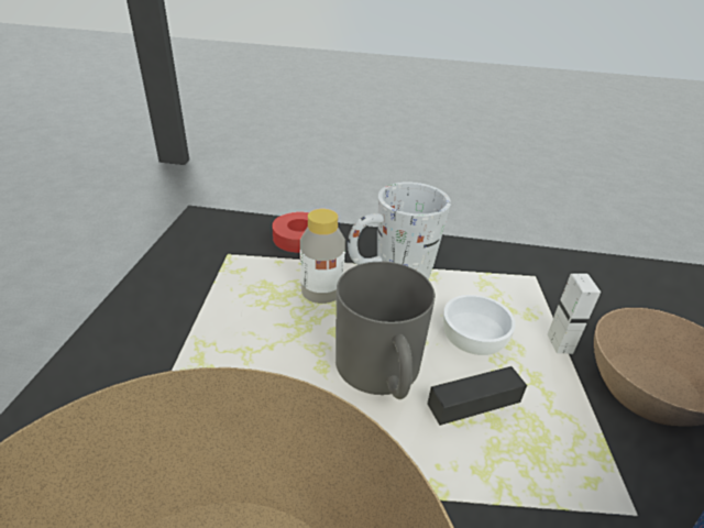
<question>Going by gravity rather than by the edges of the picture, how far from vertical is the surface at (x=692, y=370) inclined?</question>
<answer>About 35°.</answer>
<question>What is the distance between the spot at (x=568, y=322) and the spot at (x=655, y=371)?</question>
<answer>About 3.8 in.</answer>
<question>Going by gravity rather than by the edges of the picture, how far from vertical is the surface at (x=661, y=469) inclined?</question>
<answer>About 90°.</answer>
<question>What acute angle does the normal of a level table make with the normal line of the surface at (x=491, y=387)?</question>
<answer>About 2°.</answer>
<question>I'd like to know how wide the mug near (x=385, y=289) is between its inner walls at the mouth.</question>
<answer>About 3.1 in.</answer>
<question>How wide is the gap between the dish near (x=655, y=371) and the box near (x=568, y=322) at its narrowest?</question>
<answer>About 0.3 in.</answer>
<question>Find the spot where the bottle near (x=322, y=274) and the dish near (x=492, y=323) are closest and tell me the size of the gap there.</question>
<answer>About 4.4 in.</answer>
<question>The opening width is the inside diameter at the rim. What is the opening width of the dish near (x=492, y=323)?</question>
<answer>About 2.5 in.</answer>
